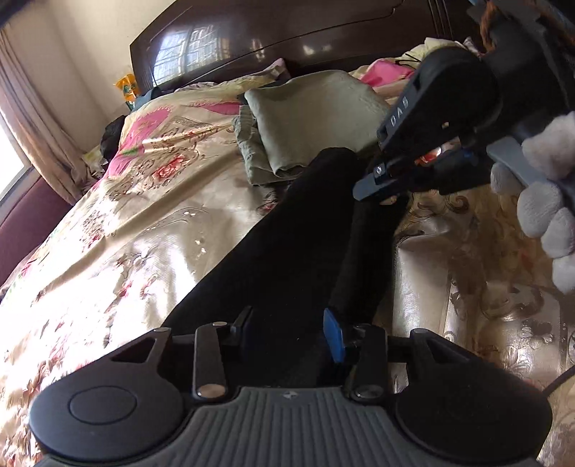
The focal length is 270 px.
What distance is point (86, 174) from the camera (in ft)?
5.34

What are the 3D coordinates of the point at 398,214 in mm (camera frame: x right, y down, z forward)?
(85, -28, 197)

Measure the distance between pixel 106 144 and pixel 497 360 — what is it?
1.77 m

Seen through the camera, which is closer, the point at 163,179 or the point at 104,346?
the point at 104,346

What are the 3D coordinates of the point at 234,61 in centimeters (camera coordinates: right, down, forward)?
(-19.9, -69.7, 80.2)

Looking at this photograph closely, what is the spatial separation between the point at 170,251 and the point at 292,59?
0.74 metres

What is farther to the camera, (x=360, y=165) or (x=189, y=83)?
(x=189, y=83)

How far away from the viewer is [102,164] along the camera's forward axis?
1503mm

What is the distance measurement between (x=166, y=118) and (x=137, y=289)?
658mm

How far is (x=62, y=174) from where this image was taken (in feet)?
4.84

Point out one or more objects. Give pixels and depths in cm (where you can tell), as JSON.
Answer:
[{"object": "pants", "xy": [288, 234]}, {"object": "bed", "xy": [126, 234], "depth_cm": 43.9}]

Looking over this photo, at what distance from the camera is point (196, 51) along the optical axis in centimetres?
84.5

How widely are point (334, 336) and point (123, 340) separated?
0.841ft

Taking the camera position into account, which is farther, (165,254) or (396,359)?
(165,254)

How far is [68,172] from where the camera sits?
1.53 meters

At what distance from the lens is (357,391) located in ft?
0.20

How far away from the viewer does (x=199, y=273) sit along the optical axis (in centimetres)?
27.2

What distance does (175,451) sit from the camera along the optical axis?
0.128 ft
